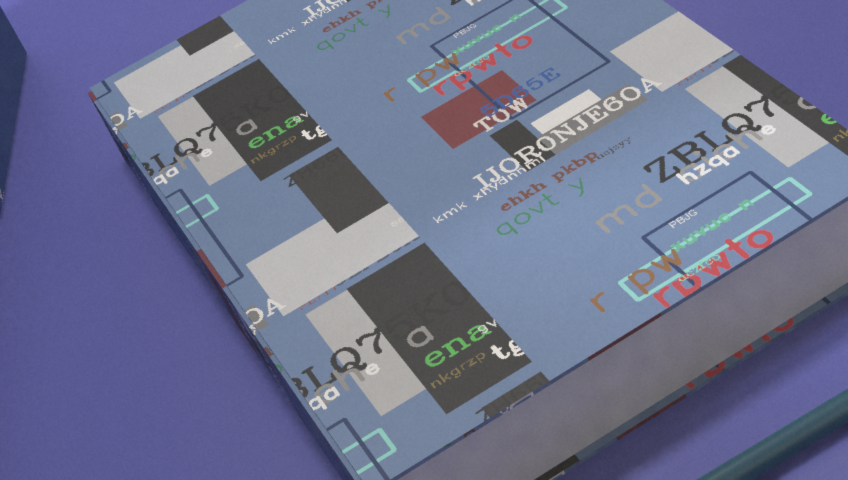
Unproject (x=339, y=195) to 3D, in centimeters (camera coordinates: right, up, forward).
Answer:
(-1.8, 1.0, 37.2)

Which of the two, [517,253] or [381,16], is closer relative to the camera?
[517,253]

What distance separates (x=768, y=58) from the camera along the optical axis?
1.310ft

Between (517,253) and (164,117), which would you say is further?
(164,117)

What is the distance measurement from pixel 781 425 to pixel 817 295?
31 mm

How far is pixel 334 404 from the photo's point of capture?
32.5cm

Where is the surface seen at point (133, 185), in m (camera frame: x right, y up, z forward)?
(-0.074, 0.014, 0.441)

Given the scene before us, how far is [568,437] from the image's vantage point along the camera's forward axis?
0.325 meters

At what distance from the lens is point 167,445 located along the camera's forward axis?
0.366 meters

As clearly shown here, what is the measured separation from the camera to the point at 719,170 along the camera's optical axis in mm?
340

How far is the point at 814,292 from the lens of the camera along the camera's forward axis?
33.6 centimetres

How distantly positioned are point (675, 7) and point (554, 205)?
99 mm

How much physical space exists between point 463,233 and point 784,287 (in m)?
0.065

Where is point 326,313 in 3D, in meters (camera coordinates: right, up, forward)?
(-0.019, -0.015, 0.345)

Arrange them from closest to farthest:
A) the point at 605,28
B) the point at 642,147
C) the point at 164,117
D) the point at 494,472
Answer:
the point at 494,472 < the point at 642,147 < the point at 605,28 < the point at 164,117

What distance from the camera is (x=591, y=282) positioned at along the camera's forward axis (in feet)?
1.075

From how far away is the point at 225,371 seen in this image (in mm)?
378

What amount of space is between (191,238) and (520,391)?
0.099 metres

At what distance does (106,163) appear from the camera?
452 mm

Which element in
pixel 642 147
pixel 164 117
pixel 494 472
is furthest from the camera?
pixel 164 117

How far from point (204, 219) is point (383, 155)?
42 millimetres

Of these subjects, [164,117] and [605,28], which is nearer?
[605,28]

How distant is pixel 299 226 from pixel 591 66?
7.3 cm
